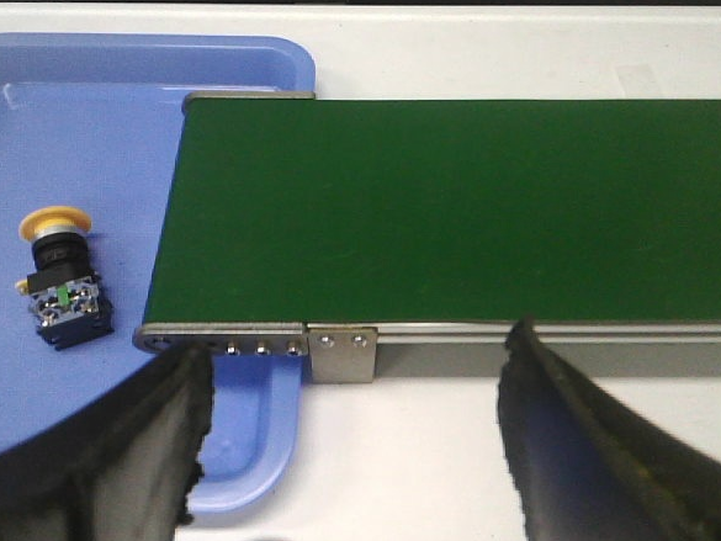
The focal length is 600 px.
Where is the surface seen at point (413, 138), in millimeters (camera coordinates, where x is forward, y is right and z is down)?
(347, 31, -77)

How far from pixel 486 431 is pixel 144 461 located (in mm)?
268

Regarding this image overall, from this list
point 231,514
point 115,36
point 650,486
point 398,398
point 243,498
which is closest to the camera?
point 650,486

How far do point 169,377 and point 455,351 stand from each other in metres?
0.271

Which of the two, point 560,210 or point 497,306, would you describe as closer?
point 497,306

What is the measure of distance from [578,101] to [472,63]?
13.2cm

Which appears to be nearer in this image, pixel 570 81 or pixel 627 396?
pixel 627 396

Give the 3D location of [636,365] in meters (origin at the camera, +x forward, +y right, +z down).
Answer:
(0.351, 0.158, 0.054)

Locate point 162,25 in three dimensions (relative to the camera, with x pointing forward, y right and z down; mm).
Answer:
(492, -163, -202)

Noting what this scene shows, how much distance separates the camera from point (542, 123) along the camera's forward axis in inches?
13.93

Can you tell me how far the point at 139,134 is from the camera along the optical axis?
42.9 centimetres

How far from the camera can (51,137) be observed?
0.427 m

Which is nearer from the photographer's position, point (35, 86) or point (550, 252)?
point (550, 252)

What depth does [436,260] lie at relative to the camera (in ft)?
1.005

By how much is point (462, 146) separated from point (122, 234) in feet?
0.725

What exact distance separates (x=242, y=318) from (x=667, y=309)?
0.670 ft

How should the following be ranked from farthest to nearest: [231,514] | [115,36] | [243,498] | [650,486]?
[115,36], [231,514], [243,498], [650,486]

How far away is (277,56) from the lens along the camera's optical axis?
0.436 metres

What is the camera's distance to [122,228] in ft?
1.284

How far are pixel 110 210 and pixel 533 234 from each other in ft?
0.880

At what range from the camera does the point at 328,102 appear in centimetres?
36.0

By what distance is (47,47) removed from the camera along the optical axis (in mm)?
430

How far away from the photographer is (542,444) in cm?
9.9
